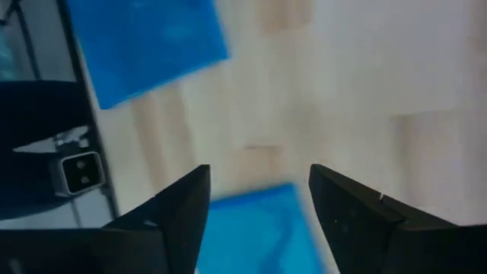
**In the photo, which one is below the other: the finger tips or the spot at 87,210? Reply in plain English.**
The spot at 87,210 appears below the finger tips in the photo.

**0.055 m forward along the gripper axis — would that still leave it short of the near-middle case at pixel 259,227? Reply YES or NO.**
YES

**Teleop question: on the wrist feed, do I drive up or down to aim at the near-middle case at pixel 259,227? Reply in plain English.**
Down, in the camera frame.

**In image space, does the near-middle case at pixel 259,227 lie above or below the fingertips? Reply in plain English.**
The near-middle case at pixel 259,227 appears below the fingertips in the image.

